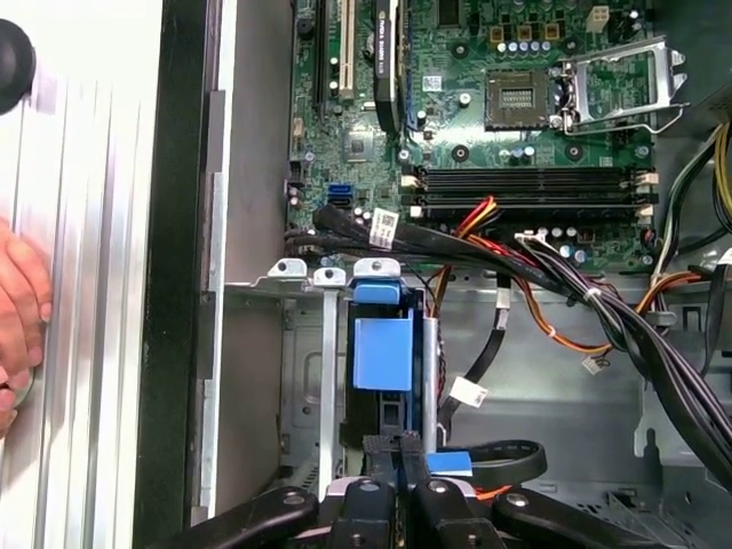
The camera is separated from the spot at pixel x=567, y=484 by 30.2 cm.
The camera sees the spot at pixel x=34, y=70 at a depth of 37.5 cm.
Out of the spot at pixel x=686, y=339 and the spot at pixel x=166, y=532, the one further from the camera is the spot at pixel x=686, y=339.
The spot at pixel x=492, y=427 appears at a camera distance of 30.8 cm.
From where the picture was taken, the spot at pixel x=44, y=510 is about 34.3 cm away.
